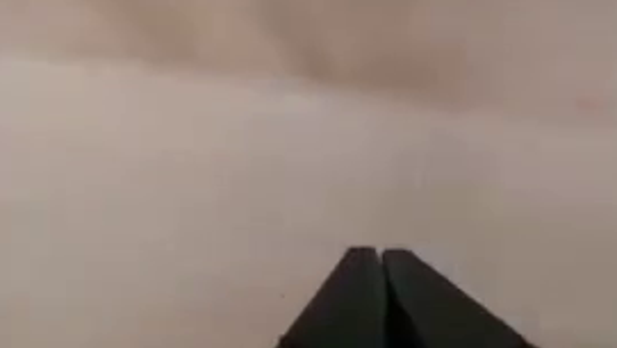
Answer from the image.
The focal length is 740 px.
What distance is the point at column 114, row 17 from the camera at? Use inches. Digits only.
6.7

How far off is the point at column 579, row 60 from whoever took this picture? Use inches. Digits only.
6.0

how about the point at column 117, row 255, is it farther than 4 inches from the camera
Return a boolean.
True

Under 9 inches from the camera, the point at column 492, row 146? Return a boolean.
True

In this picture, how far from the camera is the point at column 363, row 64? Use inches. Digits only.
6.3

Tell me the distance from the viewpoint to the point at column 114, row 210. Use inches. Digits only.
6.7

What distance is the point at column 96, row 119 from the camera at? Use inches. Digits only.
6.8

